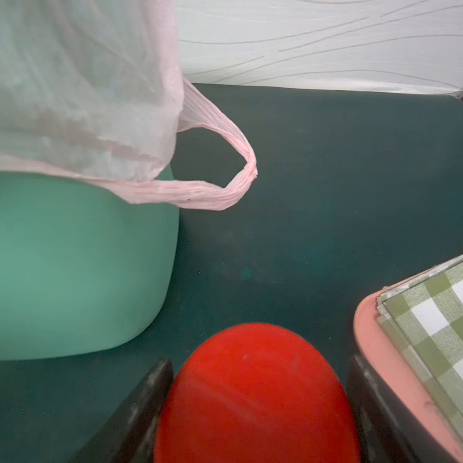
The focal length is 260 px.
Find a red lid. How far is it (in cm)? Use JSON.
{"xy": [256, 404], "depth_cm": 7.7}
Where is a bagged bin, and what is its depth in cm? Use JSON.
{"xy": [99, 121], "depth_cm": 10.0}
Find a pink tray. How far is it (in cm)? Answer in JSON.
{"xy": [377, 348], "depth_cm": 22.5}
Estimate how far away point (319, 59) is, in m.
0.500
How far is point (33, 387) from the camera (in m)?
0.208
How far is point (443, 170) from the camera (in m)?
0.378
